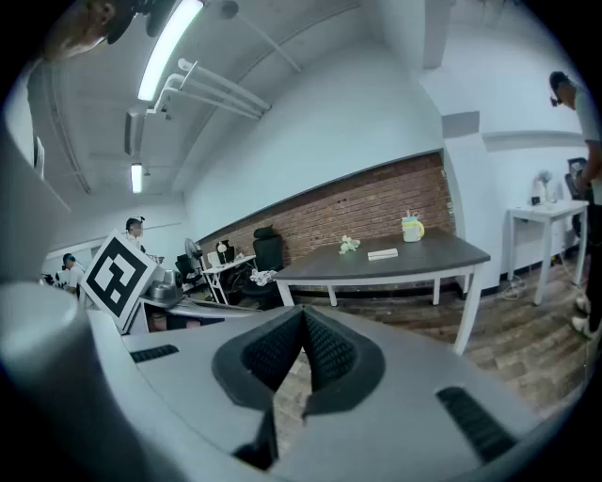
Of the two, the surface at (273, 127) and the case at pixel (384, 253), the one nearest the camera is the case at pixel (384, 253).
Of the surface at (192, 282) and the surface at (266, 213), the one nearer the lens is the surface at (266, 213).
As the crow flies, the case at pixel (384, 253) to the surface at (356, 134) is one hundred sixteen centimetres.
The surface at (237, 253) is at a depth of two hundred seventy centimetres.
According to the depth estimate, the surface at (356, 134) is one hundred thirteen centimetres from the camera.
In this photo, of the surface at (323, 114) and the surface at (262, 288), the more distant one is the surface at (262, 288).
